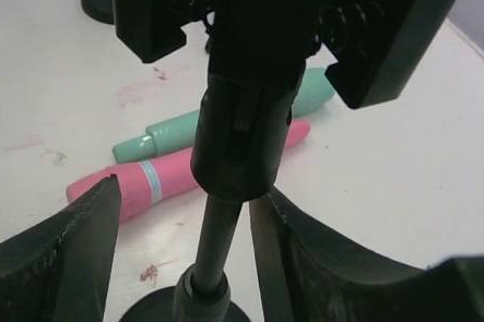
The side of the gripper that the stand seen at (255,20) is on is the right.
